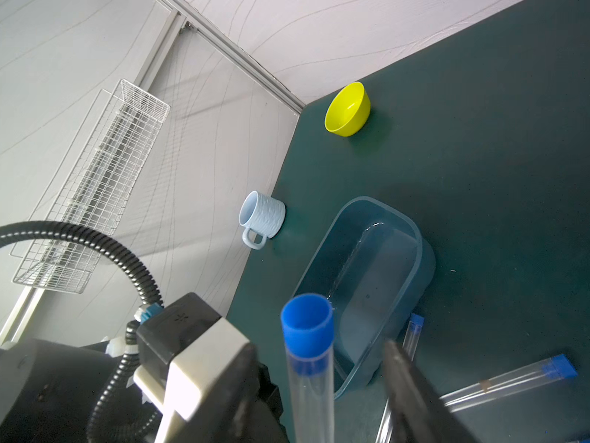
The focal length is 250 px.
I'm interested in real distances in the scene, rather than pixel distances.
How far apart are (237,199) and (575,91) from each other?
704 millimetres

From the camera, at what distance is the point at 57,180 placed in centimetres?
55.6

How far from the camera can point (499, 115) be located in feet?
1.025

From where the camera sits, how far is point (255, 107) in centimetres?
76.1

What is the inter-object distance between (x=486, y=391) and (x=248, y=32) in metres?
0.822

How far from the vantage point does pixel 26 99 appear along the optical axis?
0.532 metres

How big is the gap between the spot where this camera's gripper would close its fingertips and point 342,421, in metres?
0.327

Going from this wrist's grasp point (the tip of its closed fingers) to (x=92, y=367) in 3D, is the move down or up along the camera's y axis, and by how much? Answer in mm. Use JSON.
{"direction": "down", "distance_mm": 38}

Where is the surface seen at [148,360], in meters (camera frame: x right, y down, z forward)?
(-0.072, 0.064, 0.131)

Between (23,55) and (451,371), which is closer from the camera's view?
(451,371)

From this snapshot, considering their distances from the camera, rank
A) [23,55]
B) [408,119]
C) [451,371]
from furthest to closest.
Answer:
[23,55]
[408,119]
[451,371]

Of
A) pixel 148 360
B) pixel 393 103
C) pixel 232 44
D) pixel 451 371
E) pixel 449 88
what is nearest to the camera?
pixel 148 360

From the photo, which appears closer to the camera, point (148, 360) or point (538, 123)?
point (148, 360)

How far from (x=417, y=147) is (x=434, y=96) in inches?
3.79

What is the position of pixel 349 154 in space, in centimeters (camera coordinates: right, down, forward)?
(12.4, -14.2, 54.6)

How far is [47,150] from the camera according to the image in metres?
0.548

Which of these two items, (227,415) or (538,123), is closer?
(227,415)

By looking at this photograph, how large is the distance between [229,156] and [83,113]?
31.9 centimetres

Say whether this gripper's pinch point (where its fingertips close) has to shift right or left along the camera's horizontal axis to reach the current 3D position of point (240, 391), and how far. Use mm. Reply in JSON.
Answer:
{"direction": "left", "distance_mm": 32}

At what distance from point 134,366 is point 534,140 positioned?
434 millimetres

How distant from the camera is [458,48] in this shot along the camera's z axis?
16.00 inches

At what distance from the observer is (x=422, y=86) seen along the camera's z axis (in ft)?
1.449

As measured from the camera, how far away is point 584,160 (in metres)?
0.229

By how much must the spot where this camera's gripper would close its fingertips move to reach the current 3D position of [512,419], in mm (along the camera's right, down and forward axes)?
(185, 119, 118)

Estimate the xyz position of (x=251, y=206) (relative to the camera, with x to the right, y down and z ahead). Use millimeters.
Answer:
(-109, -37, 657)

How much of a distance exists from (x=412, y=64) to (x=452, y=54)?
0.087 m

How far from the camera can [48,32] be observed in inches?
21.26
